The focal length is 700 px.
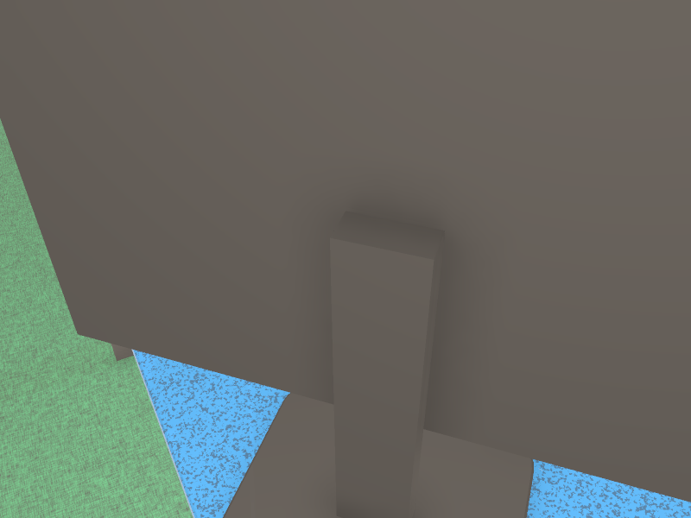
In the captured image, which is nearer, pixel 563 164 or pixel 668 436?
pixel 563 164

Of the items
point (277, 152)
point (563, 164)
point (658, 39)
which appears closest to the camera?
point (658, 39)

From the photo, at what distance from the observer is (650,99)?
29.1 cm

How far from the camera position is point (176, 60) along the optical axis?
35.8 centimetres

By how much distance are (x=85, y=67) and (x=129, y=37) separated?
3.9 cm

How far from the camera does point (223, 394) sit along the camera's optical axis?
0.638 metres

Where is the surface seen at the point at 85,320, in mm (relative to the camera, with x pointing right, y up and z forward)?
(-197, -47, 531)

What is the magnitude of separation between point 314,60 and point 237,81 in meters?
0.045

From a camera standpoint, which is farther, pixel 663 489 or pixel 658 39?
pixel 663 489

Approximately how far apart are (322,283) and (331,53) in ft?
0.482

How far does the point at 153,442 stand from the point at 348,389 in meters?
1.050

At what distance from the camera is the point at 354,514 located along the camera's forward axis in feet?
1.719

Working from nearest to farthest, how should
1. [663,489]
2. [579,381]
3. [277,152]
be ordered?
[277,152] < [579,381] < [663,489]

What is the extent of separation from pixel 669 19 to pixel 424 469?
0.400 metres

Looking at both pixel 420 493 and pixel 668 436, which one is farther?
pixel 420 493

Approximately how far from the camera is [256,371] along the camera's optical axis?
1.639ft

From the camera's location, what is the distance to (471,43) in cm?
30.1

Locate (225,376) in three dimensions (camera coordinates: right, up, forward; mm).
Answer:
(-112, -110, 654)

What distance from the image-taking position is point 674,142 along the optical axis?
11.77 inches

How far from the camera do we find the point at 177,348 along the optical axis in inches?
20.24

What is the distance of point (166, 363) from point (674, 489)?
443 millimetres

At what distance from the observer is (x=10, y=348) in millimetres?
1568

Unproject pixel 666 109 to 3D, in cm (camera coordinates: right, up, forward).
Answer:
(13.4, 6.2, 29.1)
